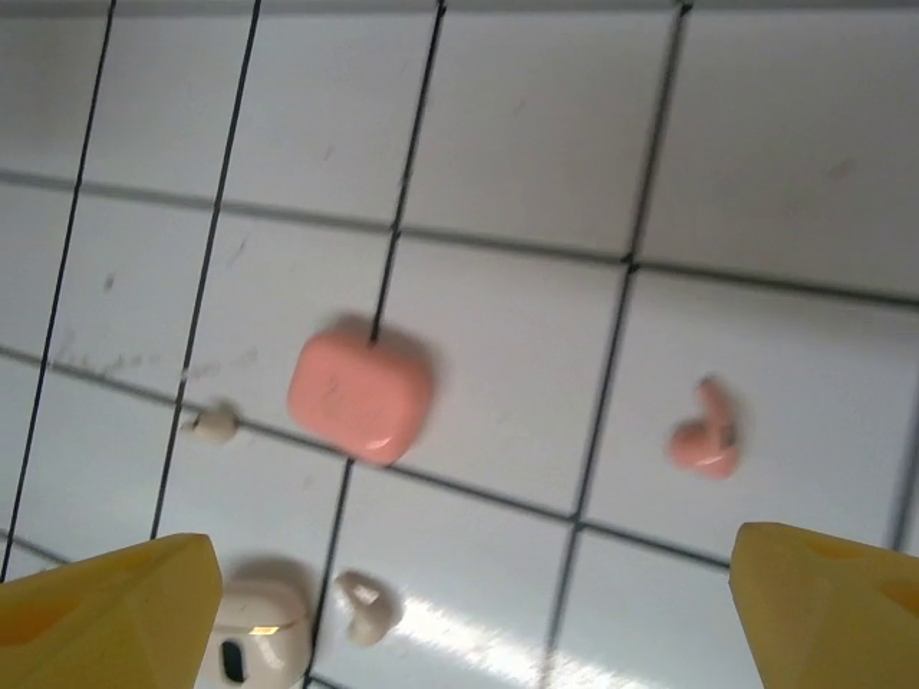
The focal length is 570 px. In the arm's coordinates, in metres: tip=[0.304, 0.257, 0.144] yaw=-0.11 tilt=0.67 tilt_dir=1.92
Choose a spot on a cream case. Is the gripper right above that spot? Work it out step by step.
Cream case: at (259, 653)
Going straight down, the gripper lands at: (583, 479)
Error right in the picture ≈ -0.132 m
Error up in the picture ≈ -0.071 m
Picture right, in the arm's axes = (cos(yaw), sin(yaw)) = (cos(-0.11), sin(-0.11)) = (0.994, -0.110)
Picture up, in the arm's axes = (-sin(yaw), cos(yaw)) = (0.110, 0.994)
Move = error right · picture right + error up · picture up = -0.132 · (0.994, -0.110) + (-0.071) · (0.110, 0.994) = (-0.139, -0.056) m
Target = tip + move = (0.304, 0.257) + (-0.139, -0.056) = (0.165, 0.201) m
Distance to move = √((-0.139)² + (-0.056)²) = 0.150 m
Lined up (within 0.02 m)? 0.150 ≥ 0.02, so no
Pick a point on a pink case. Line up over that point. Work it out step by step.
Pink case: at (359, 394)
Going straight down, the gripper lands at: (583, 479)
Error right in the picture ≈ -0.083 m
Error up in the picture ≈ 0.035 m
Picture right, in the arm's axes = (cos(yaw), sin(yaw)) = (cos(-0.11), sin(-0.11)) = (0.994, -0.110)
Picture up, in the arm's axes = (-sin(yaw), cos(yaw)) = (0.110, 0.994)
Move = error right · picture right + error up · picture up = -0.083 · (0.994, -0.110) + 0.035 · (0.110, 0.994) = (-0.079, 0.044) m
Target = tip + move = (0.304, 0.257) + (-0.079, 0.044) = (0.225, 0.301) m
Distance to move = √((-0.079)² + 0.044²) = 0.090 m
Lined up to begin with (within 0.02 m)? 0.090 ≥ 0.02, so no
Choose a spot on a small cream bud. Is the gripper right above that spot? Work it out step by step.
Small cream bud: at (216, 422)
Going straight down, the gripper lands at: (583, 479)
Error right in the picture ≈ -0.168 m
Error up in the picture ≈ 0.025 m
Picture right, in the arm's axes = (cos(yaw), sin(yaw)) = (cos(-0.11), sin(-0.11)) = (0.994, -0.110)
Picture up, in the arm's axes = (-sin(yaw), cos(yaw)) = (0.110, 0.994)
Move = error right · picture right + error up · picture up = -0.168 · (0.994, -0.110) + 0.025 · (0.110, 0.994) = (-0.164, 0.043) m
Target = tip + move = (0.304, 0.257) + (-0.164, 0.043) = (0.140, 0.300) m
Distance to move = √((-0.164)² + 0.043²) = 0.170 m
Lined up (within 0.02 m)? 0.170 ≥ 0.02, so no
